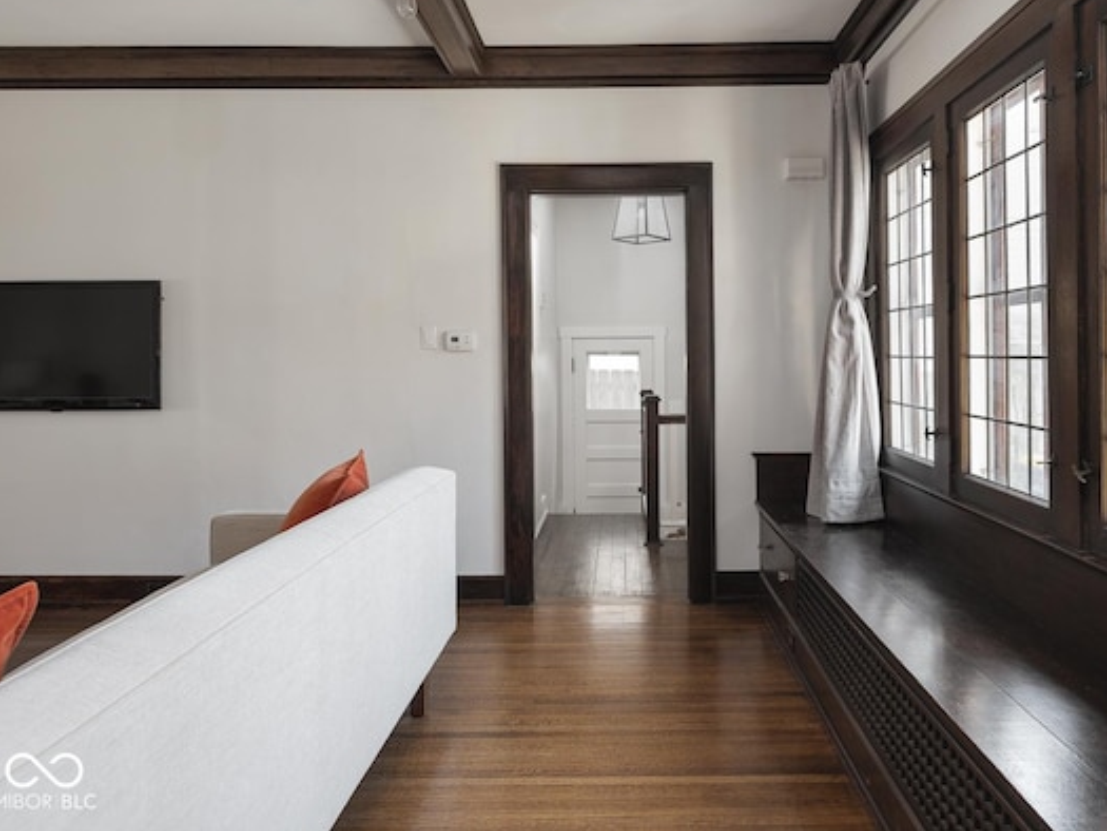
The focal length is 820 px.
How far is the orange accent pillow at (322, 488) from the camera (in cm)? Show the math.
Endpoints: (280, 528), (368, 473)
Physical span ~ 30.4 cm
Apparent span = sqrt((368 - 280)**2 + (528 - 473)**2) = 104 px
Distance from the camera = focal length * physical span / apparent span = 820 * 30.4 / 104 = 239.7 cm
